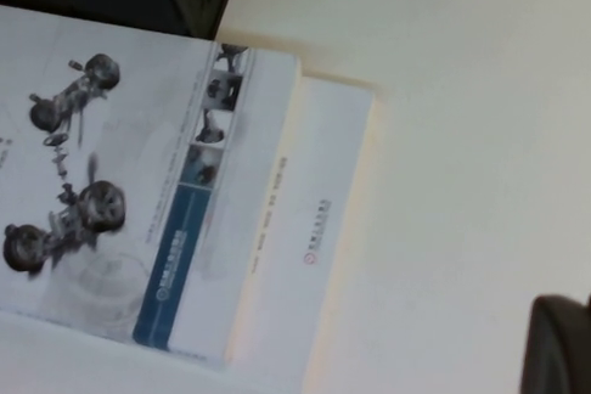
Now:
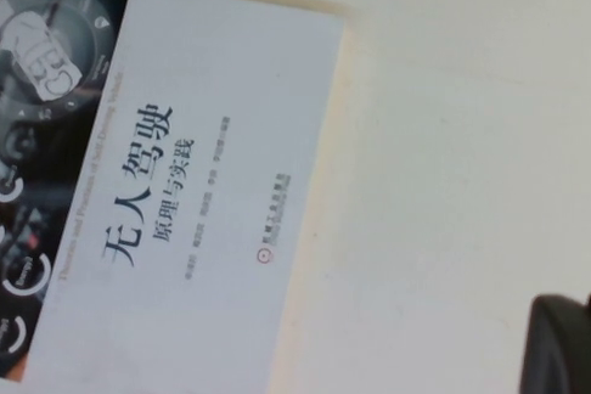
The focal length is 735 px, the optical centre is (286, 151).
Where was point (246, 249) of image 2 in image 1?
[296, 253]
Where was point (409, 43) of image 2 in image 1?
[421, 108]
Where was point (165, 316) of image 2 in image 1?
[234, 301]
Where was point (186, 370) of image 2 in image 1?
[248, 342]
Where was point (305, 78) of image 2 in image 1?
[343, 131]
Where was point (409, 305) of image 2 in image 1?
[419, 301]
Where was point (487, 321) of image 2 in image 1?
[479, 314]
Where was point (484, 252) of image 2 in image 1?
[477, 262]
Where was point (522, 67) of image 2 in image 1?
[506, 128]
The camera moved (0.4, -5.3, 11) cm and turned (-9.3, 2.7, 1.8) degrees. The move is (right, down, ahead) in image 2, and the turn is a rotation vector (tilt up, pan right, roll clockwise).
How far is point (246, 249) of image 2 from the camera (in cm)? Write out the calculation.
Match in image 1: (296, 253)
Lens distortion: small
Without the rotation = (296, 253) rotated by (9.3, -2.7, -1.8) degrees = (263, 133)
Disparity in y = 133 - 249 = -116 px
Pixels from centre = 133 - 151 = -18 px
Depth = (focal length * move down - pixels from centre * move ahead) / disparity = (735 * (-5.3) - (-18) * 11) / (-116) = (-3895.5 - (-198)) / (-116) = -3697.5 / (-116) = 31.9 cm
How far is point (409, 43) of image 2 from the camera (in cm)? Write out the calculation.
Match in image 1: (421, 108)
Lens distortion: small
Without the rotation = (421, 108) rotated by (9.3, -2.7, -1.8) degrees = (385, -17)
Disparity in y = -17 - 43 = -60 px
Pixels from centre = -17 - 151 = -168 px
Depth = (focal length * move down - pixels from centre * move ahead) / disparity = (735 * (-5.3) - (-168) * 11) / (-60) = (-3895.5 - (-1848)) / (-60) = -2047.5 / (-60) = 34.1 cm
